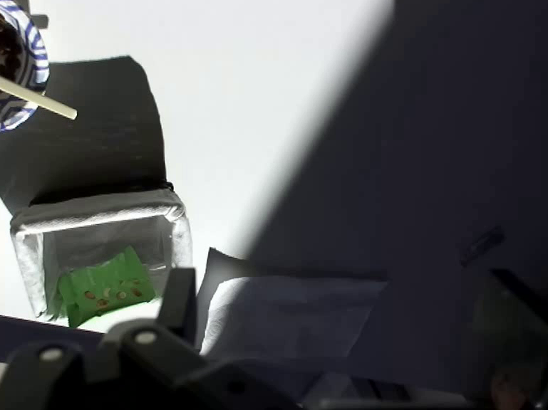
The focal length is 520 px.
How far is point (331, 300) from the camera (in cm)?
81.0
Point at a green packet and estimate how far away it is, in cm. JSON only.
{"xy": [105, 287], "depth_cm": 61.1}
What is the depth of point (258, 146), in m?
0.628
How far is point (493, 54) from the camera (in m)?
0.614
